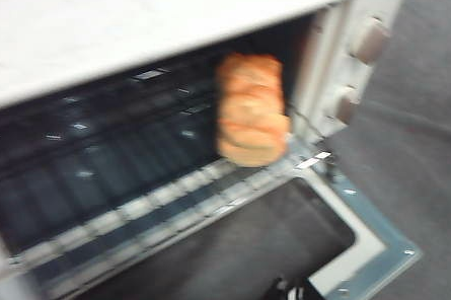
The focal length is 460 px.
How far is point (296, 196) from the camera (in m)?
0.469
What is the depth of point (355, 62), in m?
0.416
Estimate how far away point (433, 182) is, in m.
0.521
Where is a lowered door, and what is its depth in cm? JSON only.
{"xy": [213, 291], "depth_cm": 38.7}
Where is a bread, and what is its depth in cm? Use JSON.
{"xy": [250, 107], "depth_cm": 36.1}
